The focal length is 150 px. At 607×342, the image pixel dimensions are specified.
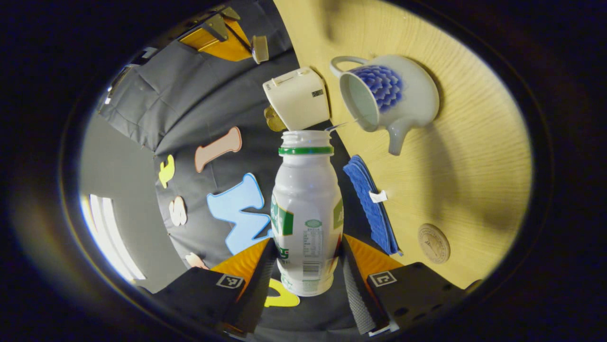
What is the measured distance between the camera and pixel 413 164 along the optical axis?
0.190 metres

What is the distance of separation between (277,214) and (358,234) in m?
0.524

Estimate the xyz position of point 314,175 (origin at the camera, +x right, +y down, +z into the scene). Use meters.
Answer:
(0.006, 0.002, 0.094)

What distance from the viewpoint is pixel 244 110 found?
543 mm

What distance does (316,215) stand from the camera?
92 millimetres

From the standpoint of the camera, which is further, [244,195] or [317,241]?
[244,195]

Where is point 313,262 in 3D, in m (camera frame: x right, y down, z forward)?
(0.007, 0.077, 0.097)

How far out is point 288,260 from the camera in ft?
0.329

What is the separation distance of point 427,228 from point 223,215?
2.219 ft

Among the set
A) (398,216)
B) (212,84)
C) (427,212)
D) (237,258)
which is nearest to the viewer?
(237,258)

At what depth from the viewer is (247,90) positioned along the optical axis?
0.500 metres

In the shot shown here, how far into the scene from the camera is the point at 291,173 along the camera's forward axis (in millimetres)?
95

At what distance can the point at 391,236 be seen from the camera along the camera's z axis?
14.27 inches

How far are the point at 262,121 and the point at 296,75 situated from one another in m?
0.277

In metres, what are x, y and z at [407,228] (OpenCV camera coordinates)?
(0.235, 0.143, 0.269)

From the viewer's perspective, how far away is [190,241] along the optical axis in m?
0.581

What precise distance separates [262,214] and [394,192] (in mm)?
459

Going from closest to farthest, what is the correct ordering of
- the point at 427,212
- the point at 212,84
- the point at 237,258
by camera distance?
1. the point at 237,258
2. the point at 427,212
3. the point at 212,84

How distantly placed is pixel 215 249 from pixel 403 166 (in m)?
0.838

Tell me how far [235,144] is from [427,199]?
661mm

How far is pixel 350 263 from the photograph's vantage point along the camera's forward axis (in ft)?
0.279

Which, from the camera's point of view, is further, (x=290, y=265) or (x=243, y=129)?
(x=243, y=129)

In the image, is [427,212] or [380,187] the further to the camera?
[380,187]
